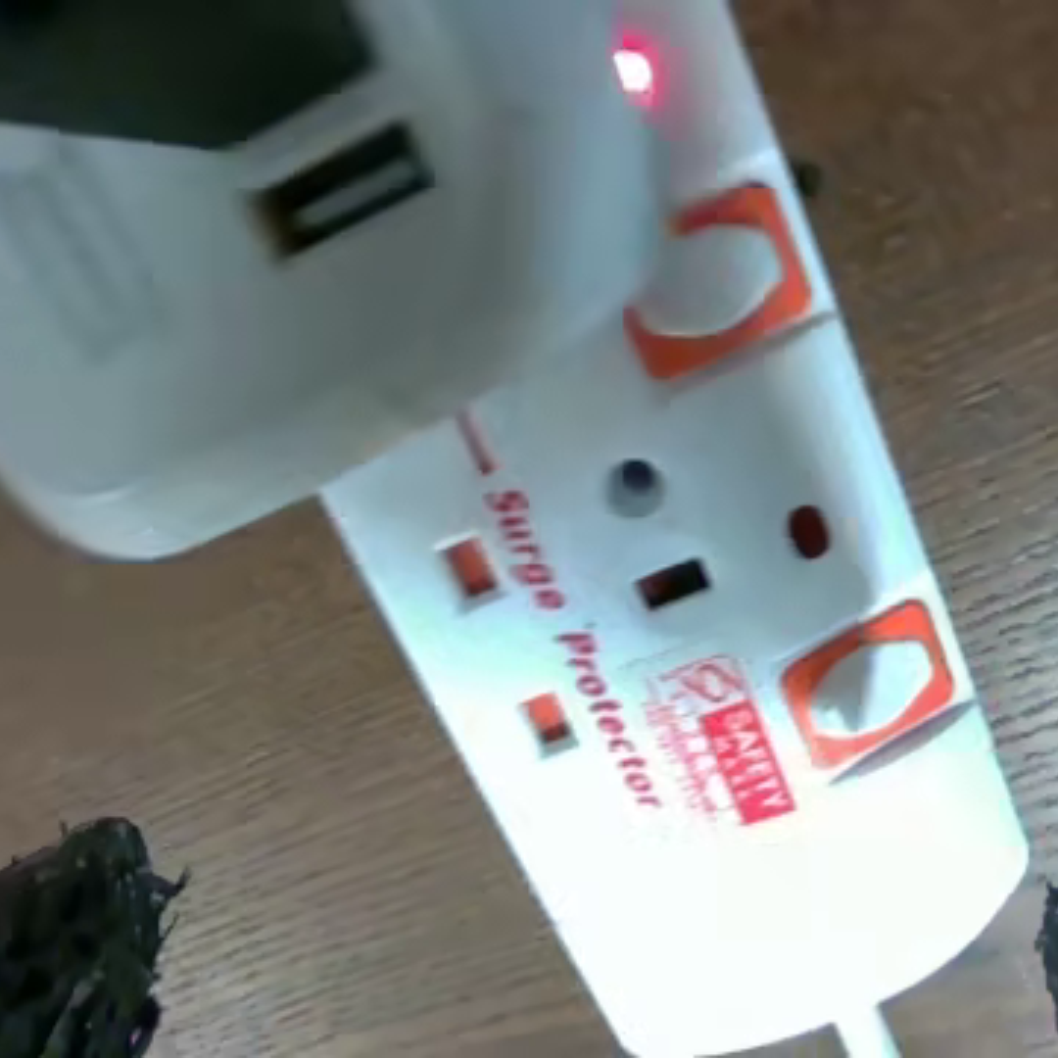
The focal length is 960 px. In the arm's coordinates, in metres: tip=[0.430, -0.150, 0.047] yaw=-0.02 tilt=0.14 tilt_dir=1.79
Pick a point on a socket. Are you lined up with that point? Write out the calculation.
Socket: pixel (683, 592)
Going straight down, the gripper lands at: (622, 736)
Error right in the image ≈ 0.007 m
Error up in the image ≈ 0.020 m
Image right, in the arm's axes = (cos(yaw), sin(yaw)) = (cos(-0.02), sin(-0.02)) = (1.000, -0.020)
Image up, in the arm's axes = (-sin(yaw), cos(yaw)) = (0.020, 1.000)
Move = error right × image right + error up × image up = 0.007 × (1.000, -0.020) + 0.020 × (0.020, 1.000) = (0.007, 0.020) m
New position = tip + move = (0.430, -0.150) + (0.007, 0.020) = (0.437, -0.130) m
Distance to move = √(0.007² + 0.020²) = 0.021 m
Lined up (within 0.02 m)? 0.021 ≥ 0.02, so no
